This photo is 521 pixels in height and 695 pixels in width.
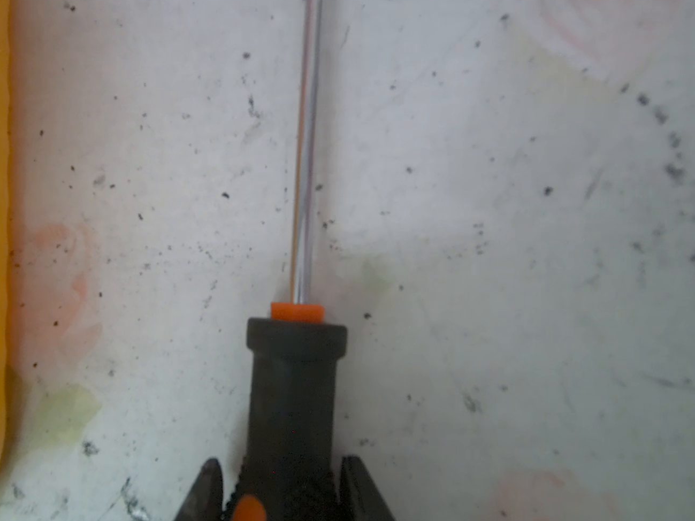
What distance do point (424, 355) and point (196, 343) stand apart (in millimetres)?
64

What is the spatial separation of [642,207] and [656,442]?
0.175ft

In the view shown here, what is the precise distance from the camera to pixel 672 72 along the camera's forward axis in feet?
0.348

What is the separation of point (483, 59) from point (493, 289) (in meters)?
0.058

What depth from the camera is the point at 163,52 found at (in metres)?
0.105

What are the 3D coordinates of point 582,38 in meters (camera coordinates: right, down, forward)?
(0.059, -0.053, 0.106)

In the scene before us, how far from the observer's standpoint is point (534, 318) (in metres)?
0.102

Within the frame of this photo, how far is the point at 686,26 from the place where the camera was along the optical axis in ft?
0.350

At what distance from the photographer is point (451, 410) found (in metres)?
0.100

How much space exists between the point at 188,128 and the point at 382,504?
106 millimetres

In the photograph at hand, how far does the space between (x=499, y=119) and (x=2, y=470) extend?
0.583 feet

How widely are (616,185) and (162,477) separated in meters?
0.143

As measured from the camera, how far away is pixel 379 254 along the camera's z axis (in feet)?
0.335

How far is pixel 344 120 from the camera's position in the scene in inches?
4.10

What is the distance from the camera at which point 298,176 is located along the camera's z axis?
97mm

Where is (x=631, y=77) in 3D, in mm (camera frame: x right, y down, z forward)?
(69, -43, 106)

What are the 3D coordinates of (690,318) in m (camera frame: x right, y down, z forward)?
(0.081, 0.013, 0.103)

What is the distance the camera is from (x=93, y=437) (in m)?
0.096
